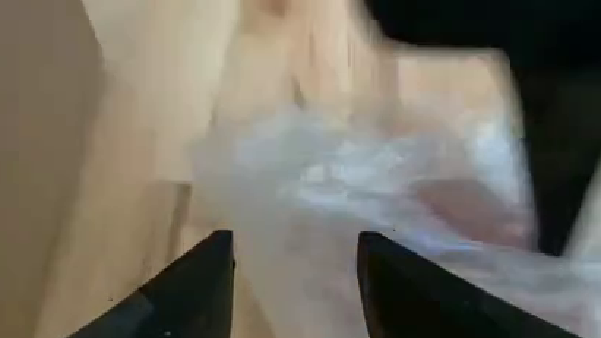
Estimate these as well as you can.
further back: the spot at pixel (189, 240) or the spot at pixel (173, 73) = spot at pixel (173, 73)
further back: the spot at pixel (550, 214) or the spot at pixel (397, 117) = spot at pixel (397, 117)
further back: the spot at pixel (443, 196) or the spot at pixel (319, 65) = spot at pixel (319, 65)
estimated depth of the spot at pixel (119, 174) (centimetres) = 29.9
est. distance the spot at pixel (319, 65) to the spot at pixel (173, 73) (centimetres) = 11.0
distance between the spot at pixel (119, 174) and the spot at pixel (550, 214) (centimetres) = 24.6
